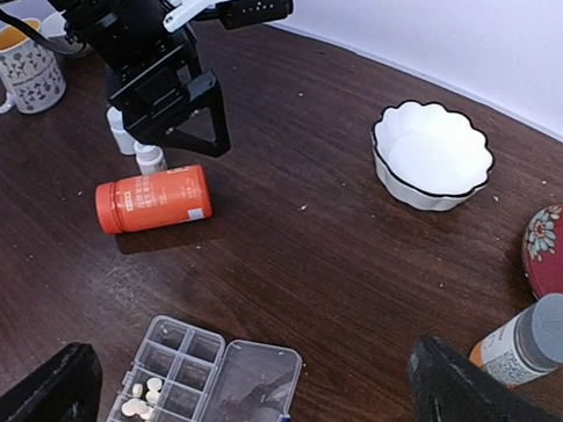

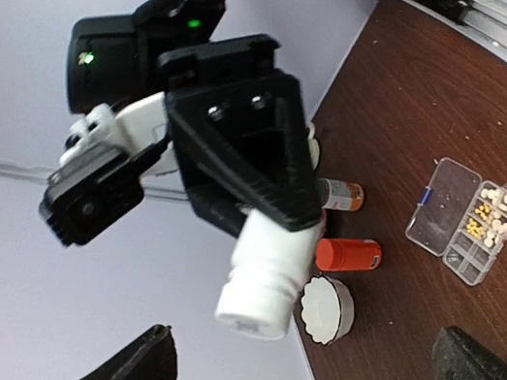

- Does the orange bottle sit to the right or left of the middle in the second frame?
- right
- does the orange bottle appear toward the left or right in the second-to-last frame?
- left
